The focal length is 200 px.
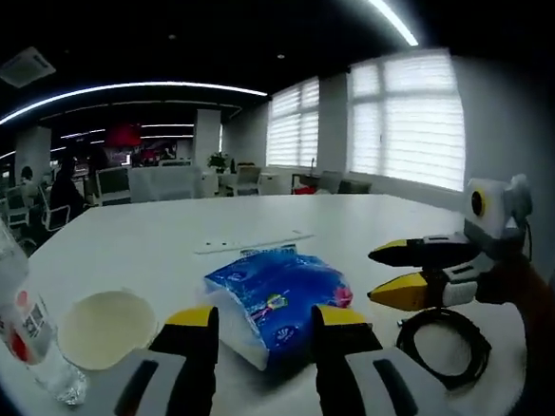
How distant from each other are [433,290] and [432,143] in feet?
7.868

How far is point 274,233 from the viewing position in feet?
1.688

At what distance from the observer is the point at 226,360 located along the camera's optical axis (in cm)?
14.4

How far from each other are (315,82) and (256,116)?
2391 mm

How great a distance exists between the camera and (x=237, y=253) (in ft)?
1.267

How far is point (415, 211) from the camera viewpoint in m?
0.956

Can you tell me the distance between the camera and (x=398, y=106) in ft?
6.486

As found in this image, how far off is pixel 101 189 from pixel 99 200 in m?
0.140

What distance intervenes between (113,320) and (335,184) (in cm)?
238.5

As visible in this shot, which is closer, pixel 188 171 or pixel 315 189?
pixel 188 171

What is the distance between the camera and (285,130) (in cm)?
417.3

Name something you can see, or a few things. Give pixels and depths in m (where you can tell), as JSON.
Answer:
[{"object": "coiled black cable", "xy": [442, 344]}, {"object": "white table", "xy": [255, 216], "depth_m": 0.671}, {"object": "shallow white cup", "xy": [108, 327]}, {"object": "blue tissue pack", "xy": [276, 296], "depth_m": 0.164}, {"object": "clear water bottle", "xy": [9, 307]}, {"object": "white paper strip", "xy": [251, 241], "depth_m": 0.448}]

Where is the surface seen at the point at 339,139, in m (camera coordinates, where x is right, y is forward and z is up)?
(0.978, 2.922, 1.080)

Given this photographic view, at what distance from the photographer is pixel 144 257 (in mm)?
315

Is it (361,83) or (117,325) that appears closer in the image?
(117,325)

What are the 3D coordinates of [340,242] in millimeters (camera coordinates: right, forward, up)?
(154, 469, -83)

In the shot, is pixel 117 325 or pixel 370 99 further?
pixel 370 99

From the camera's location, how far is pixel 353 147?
274.1cm
